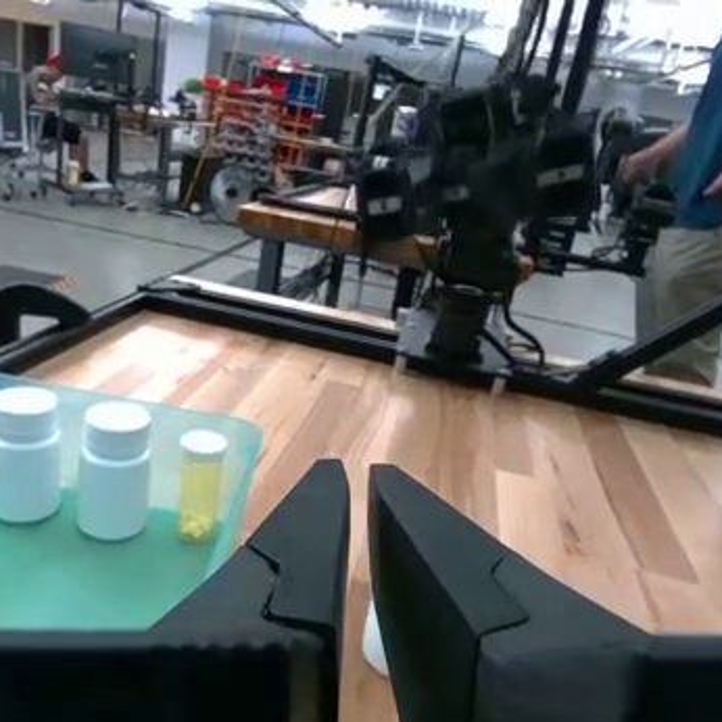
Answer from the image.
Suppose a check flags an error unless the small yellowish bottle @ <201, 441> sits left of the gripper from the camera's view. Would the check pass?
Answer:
yes
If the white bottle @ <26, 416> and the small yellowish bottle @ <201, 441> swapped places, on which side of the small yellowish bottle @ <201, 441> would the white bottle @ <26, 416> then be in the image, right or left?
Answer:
right
